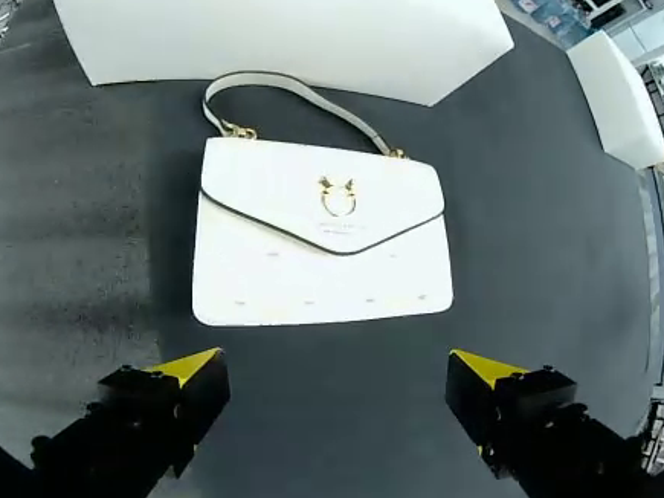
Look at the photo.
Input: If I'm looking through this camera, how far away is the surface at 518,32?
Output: 49.6 cm.
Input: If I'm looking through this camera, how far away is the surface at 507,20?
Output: 49.0 cm.
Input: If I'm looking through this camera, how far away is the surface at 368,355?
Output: 29.4 cm.
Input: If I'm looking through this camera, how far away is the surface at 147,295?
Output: 23.3 cm.
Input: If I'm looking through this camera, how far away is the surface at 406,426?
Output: 29.9 cm.
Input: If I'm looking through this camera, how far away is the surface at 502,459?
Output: 6.4 cm.
